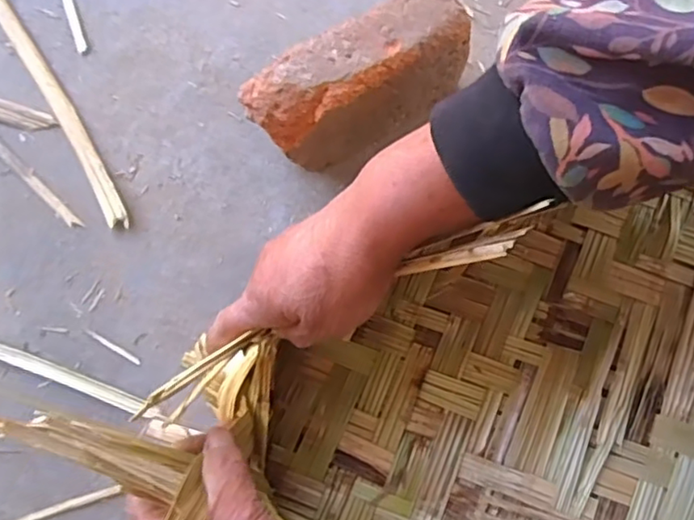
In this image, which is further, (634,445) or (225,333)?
(634,445)

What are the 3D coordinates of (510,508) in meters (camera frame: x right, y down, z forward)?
(0.117, 0.177, 0.421)

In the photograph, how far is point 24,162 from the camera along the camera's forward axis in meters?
0.528

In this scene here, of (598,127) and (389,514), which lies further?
(389,514)

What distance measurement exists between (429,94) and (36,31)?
33.8 cm

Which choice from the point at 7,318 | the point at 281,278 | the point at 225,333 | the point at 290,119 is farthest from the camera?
the point at 7,318

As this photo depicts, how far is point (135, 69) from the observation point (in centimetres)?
54.0

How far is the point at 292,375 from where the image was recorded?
46.1cm

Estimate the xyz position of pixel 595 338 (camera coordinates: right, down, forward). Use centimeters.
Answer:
(18.9, 6.0, 44.1)

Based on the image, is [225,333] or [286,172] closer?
[225,333]

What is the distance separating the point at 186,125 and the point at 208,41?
0.257 ft

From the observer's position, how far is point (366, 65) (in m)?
0.400

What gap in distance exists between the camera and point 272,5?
539mm

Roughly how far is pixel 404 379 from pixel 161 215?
23.3cm

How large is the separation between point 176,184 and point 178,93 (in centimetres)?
8.0

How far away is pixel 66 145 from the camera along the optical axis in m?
0.528

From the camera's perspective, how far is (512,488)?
0.426 m

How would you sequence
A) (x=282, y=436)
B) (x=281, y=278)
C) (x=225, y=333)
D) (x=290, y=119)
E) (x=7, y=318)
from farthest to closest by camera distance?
(x=7, y=318) > (x=282, y=436) > (x=290, y=119) > (x=225, y=333) > (x=281, y=278)

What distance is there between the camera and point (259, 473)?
388mm

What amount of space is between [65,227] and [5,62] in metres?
0.156

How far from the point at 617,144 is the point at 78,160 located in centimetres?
43.4

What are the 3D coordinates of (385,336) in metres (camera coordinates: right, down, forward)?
(0.031, 0.058, 0.464)

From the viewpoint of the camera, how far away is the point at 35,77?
1.781ft
